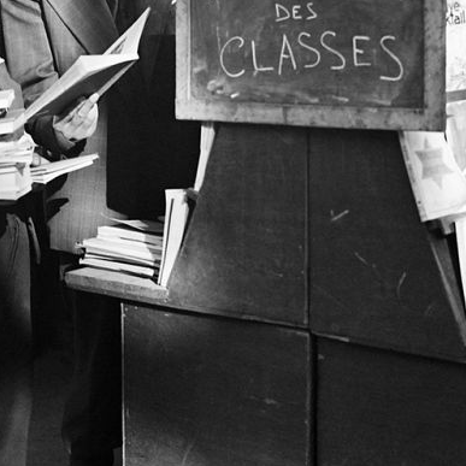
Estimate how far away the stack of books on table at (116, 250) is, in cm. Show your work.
Edges: (78, 247), (163, 247)
Actual size: about 21.6 cm
Size in the image = 163 - 78 = 85 px
Focal length: about 1200 px
Depth = focal length * actual size / size in the image = 1200 * 21.6 / 85 = 304.9 cm
